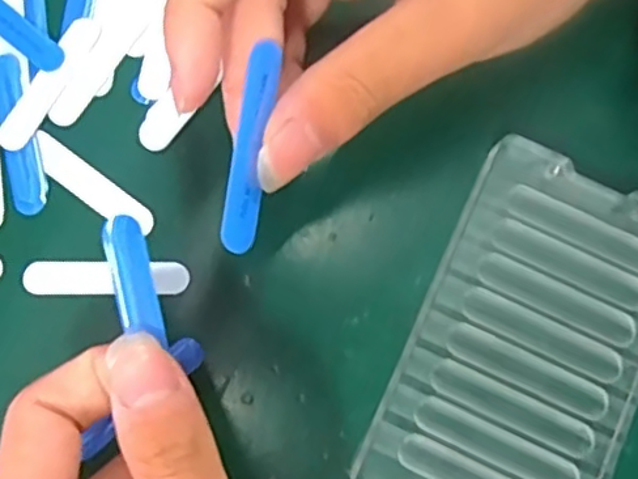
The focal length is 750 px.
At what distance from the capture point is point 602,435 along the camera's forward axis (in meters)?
0.226

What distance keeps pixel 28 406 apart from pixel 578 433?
0.510 feet

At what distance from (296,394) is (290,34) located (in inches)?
4.30

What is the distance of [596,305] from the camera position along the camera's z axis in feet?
0.764

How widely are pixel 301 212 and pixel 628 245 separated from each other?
0.335 feet

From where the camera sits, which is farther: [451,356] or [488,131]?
[488,131]

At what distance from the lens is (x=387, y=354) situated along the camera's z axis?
237 millimetres

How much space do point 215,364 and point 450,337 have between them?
7.2 centimetres

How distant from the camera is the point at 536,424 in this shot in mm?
226

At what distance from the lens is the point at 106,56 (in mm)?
245

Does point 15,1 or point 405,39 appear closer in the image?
point 405,39

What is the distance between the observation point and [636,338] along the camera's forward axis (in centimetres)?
23.2

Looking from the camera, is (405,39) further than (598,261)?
No

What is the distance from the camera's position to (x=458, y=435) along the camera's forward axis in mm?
223

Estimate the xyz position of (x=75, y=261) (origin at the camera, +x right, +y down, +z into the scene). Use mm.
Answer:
(-77, 7, 232)

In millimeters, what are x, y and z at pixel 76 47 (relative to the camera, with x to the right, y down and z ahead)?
(-81, -64, 243)

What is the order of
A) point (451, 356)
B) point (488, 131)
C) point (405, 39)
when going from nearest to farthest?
point (405, 39) < point (451, 356) < point (488, 131)

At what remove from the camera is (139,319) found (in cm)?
19.0

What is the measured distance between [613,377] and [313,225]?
10.1cm

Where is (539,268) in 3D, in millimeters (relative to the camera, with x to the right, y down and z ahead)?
(67, 9, 234)

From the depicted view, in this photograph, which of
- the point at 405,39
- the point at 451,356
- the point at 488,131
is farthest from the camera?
the point at 488,131

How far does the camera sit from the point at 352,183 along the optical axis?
0.244 m

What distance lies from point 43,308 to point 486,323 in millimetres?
136
